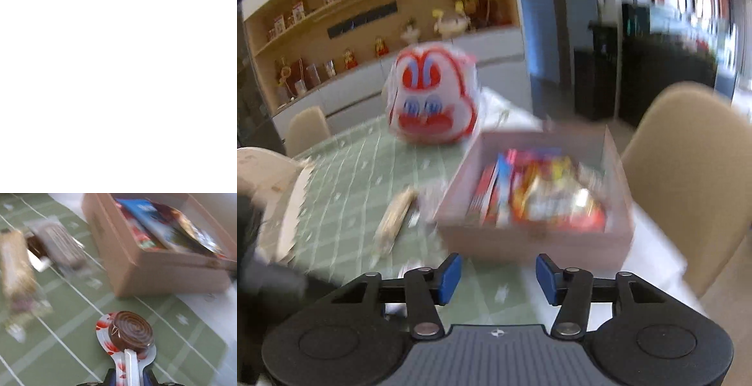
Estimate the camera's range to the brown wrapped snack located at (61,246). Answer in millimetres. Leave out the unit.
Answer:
226
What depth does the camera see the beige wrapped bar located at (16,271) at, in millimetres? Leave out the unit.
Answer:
180
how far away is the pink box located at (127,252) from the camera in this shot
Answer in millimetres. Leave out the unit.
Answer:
198
